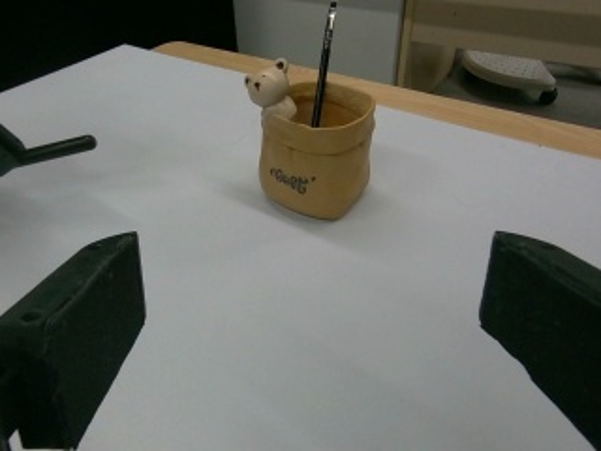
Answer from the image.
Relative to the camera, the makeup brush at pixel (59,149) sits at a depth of 29.4 cm.
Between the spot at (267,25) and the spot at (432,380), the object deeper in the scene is the spot at (267,25).
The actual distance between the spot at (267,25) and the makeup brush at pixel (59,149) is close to 151.0 cm.
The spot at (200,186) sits 34.1 cm from the camera.
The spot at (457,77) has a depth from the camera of 193.3 cm.
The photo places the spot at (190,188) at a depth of 34.0 cm.
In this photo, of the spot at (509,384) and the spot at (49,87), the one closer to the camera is the spot at (509,384).
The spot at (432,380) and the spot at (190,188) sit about 23.3 cm from each other.
